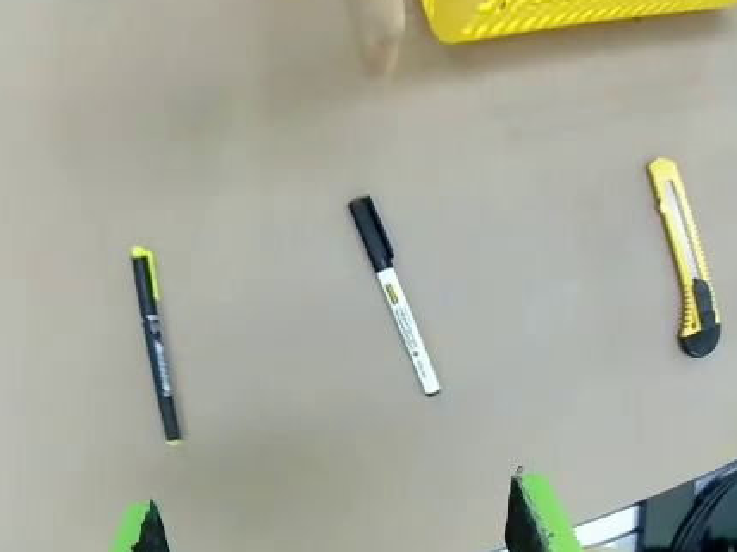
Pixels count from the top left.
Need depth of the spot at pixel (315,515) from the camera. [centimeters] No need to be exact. Roughly 39 cm from the viewpoint.
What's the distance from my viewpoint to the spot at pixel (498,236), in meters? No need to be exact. 0.41 m.
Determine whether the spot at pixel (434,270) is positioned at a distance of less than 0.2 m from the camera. No
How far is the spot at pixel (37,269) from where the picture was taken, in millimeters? It's about 391 mm away.
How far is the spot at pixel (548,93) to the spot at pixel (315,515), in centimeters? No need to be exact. Approximately 33 cm.
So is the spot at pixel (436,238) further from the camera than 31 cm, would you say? Yes
